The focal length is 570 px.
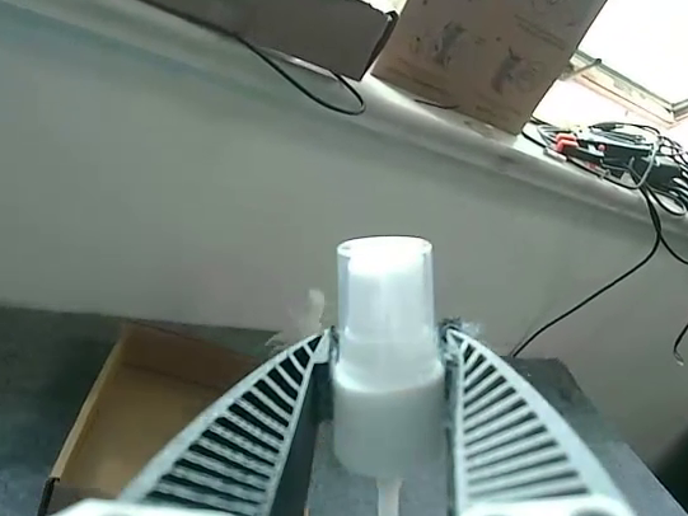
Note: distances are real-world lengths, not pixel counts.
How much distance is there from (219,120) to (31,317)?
22.5cm

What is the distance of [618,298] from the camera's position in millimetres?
769

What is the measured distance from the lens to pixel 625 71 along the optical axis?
3.790 feet

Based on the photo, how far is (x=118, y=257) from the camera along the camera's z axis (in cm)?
47.9

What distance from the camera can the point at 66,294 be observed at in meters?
0.481

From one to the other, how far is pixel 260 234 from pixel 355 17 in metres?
0.217

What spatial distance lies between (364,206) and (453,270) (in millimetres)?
151

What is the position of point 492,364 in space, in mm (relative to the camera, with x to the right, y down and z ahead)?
(31, 22, 117)

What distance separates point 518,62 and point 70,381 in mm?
467

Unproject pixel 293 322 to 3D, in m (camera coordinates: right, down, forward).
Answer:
(-0.052, 0.066, 0.590)

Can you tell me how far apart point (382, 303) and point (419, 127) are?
37.7 centimetres

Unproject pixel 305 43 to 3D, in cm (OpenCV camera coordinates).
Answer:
(-2.4, -13.8, 37.4)

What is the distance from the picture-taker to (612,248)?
708 mm

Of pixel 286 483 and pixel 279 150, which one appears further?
pixel 279 150

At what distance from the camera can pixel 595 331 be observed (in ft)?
2.613

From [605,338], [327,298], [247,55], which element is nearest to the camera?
[247,55]

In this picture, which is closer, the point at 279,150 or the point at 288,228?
the point at 279,150

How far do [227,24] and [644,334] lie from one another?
759mm

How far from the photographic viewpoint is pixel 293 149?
1.572ft

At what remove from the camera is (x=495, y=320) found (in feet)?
2.331

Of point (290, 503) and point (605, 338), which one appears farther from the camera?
point (605, 338)

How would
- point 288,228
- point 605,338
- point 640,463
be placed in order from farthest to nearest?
point 605,338
point 640,463
point 288,228

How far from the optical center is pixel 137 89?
1.347 feet
